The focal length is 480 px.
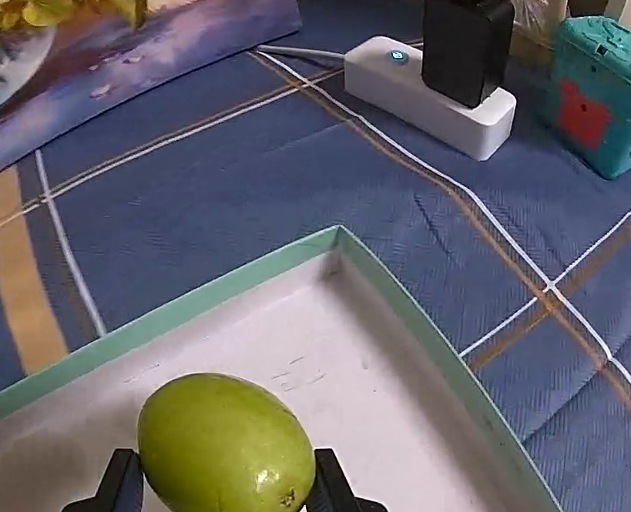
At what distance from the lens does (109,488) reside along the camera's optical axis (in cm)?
8.2

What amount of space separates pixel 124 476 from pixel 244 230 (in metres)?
0.169

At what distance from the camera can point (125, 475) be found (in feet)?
0.292

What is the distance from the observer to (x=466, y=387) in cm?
16.6

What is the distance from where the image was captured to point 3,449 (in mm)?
172

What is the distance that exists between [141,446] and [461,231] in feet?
0.633

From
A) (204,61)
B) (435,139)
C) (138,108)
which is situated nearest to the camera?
(435,139)

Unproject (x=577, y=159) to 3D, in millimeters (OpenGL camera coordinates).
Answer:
(178, 70, -280)

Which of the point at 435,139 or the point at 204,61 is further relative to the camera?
the point at 204,61

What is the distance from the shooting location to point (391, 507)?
159mm

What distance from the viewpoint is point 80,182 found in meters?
0.284

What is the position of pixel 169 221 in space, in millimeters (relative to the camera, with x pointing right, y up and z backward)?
(-80, 20, -253)

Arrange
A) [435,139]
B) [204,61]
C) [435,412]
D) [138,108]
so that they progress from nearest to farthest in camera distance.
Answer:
1. [435,412]
2. [435,139]
3. [138,108]
4. [204,61]

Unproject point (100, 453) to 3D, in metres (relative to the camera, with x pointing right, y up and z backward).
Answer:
(-0.090, -0.083, -0.173)

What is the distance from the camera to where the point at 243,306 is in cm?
20.9

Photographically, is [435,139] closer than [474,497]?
No

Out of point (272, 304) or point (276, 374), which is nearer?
point (276, 374)

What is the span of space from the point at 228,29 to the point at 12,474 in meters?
0.356

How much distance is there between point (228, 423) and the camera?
0.093 m

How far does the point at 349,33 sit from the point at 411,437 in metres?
0.349

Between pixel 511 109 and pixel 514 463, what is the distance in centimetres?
21.7

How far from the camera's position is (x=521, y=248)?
0.770 ft

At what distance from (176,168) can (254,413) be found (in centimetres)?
21.8
